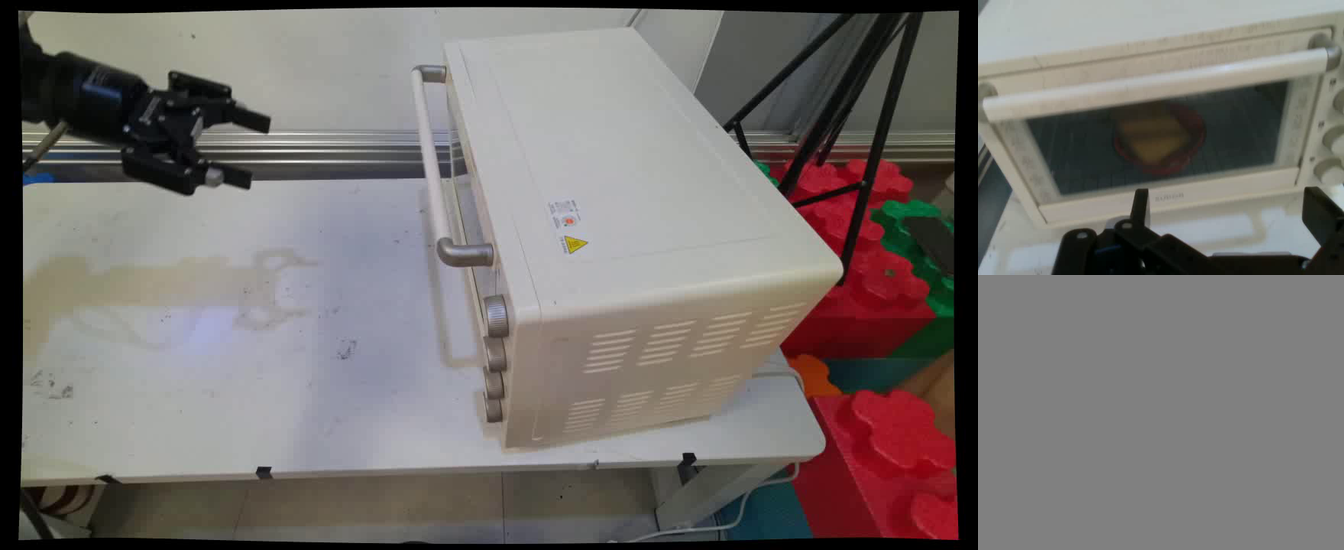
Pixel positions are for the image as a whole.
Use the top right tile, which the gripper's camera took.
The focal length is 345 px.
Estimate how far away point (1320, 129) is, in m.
0.442
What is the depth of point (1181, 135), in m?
0.450
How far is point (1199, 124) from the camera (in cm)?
44.3
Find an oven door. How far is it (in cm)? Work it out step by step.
Position in the image: (1161, 137)
Endpoints: (997, 161), (1312, 107)
Apparent span = √((1312 - 997)² + (161 - 107)²) = 320 px
True span ≈ 38.8 cm
Distance = focal length · true span / apparent span = 345 · 38.8 / 320 = 41.8 cm
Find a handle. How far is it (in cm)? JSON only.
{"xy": [1156, 83], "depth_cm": 33.9}
